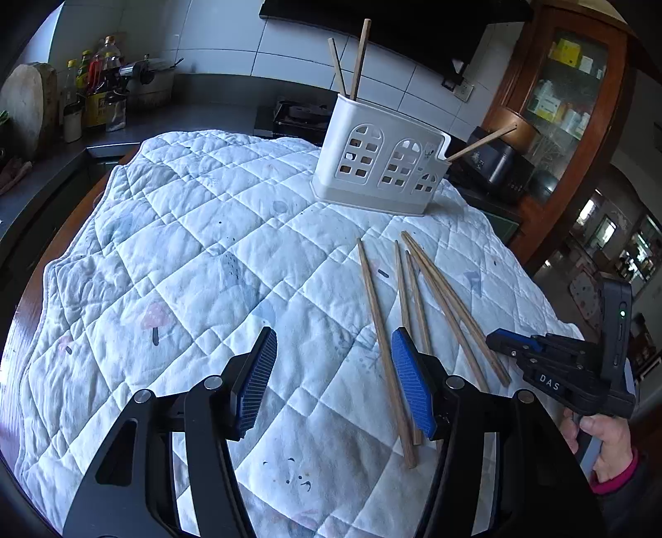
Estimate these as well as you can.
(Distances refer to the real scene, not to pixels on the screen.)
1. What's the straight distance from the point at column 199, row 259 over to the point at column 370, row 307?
Just about 16.2 centimetres.
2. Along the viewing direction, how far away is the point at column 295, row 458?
Approximately 12.1 centimetres.
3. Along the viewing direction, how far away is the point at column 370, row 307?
I'd estimate 22.8 centimetres.
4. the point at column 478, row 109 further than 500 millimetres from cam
Yes
